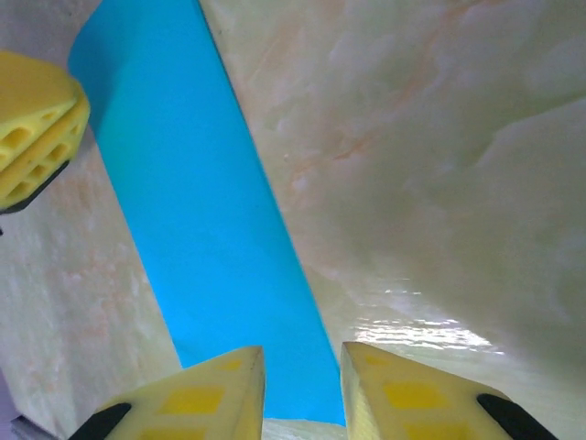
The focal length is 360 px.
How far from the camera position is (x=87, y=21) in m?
0.173

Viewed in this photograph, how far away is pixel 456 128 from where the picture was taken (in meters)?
0.090

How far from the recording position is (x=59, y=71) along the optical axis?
13.9 centimetres

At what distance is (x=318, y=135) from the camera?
11.4 cm

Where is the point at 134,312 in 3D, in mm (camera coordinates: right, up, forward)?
(-100, -57, 220)

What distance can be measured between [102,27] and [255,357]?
0.171 meters

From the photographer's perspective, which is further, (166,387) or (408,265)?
(408,265)

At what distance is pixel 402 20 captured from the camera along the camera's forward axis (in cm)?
9.1

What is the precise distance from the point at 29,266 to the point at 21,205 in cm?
19.7

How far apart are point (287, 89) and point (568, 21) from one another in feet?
0.240

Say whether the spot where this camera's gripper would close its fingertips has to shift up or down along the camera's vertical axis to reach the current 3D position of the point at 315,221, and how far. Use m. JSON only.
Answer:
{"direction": "up", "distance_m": 0.036}

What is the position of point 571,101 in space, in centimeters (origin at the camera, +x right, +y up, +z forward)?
(5.9, 2.6, 7.6)

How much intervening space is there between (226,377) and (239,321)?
0.088 metres

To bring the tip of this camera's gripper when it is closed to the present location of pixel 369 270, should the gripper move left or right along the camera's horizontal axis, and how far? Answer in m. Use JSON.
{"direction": "right", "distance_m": 0.022}

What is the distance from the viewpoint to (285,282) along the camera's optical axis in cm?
13.8

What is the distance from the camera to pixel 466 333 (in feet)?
0.332

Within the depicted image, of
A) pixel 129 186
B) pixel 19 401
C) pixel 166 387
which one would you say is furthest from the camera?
pixel 19 401

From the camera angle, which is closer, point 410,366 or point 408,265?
point 410,366

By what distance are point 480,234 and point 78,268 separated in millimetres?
264

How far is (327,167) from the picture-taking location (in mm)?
115

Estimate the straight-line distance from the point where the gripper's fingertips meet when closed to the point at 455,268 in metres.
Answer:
0.049

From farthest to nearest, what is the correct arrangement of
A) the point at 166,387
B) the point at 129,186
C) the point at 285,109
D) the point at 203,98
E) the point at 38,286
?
the point at 38,286
the point at 129,186
the point at 203,98
the point at 285,109
the point at 166,387

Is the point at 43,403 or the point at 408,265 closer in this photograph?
the point at 408,265

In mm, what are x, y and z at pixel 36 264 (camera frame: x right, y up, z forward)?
(-227, -38, 309)

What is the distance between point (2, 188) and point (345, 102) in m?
0.144

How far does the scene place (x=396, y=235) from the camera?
10.7cm

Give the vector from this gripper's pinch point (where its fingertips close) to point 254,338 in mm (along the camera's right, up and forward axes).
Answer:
(-20, -15, 64)
